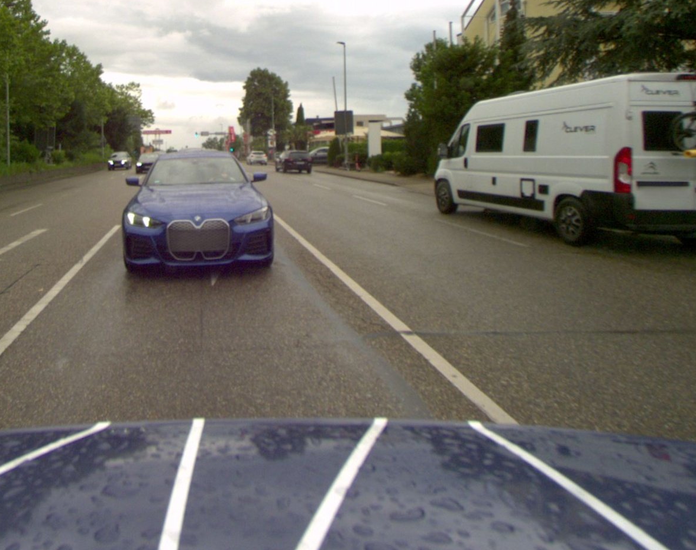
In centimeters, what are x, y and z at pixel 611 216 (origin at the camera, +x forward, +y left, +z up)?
(847, -336, 89)

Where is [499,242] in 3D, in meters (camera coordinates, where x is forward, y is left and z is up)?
(10.10, -2.35, 0.62)

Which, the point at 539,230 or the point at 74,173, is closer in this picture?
the point at 539,230

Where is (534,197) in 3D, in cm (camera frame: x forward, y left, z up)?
(988, -288, 135)

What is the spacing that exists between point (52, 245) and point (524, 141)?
8.68 meters

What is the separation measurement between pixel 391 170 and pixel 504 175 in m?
22.1

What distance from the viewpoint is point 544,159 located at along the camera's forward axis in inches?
376

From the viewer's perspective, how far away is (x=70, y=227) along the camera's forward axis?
10.7m

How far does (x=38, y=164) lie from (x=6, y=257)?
2278cm

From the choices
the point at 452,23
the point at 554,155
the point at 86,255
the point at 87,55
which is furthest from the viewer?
the point at 87,55

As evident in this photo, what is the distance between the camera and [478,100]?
23.0m

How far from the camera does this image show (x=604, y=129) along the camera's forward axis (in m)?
8.32

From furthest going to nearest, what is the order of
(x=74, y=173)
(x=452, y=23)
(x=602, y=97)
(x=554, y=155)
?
(x=74, y=173) > (x=452, y=23) > (x=554, y=155) > (x=602, y=97)

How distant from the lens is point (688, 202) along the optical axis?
289 inches

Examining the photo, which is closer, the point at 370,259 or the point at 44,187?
the point at 370,259

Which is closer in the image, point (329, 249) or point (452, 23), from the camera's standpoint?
point (329, 249)

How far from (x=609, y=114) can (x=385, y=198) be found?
9572 millimetres

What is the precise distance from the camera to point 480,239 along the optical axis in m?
10.3

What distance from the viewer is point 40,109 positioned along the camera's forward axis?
28322mm

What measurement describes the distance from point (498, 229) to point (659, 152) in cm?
411

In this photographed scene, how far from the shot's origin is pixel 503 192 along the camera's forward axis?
1070 centimetres

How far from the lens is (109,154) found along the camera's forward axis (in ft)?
175

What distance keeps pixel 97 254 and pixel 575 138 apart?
7422mm
